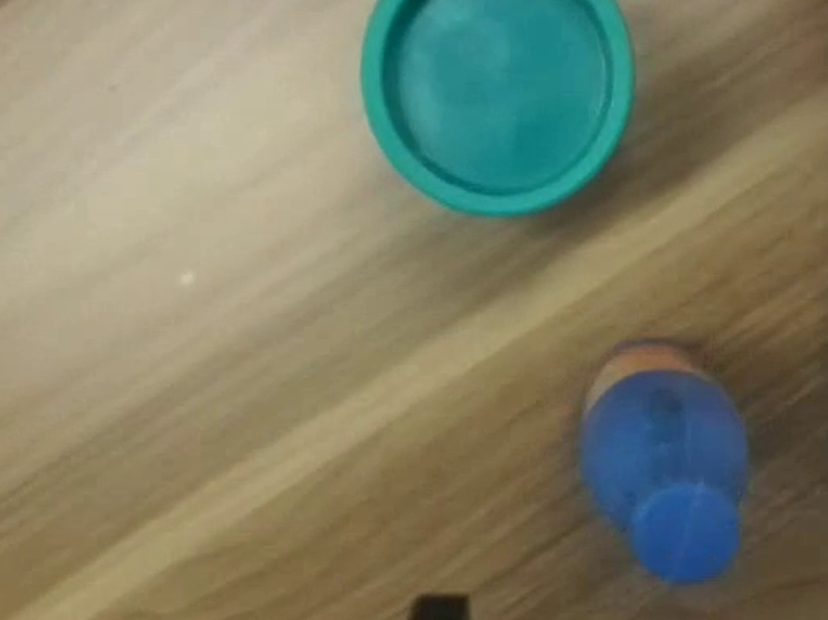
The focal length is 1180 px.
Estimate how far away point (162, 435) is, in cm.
29.5
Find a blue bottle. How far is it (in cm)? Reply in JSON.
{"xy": [665, 441], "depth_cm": 20.6}
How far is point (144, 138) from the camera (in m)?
0.277
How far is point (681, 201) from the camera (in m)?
0.276
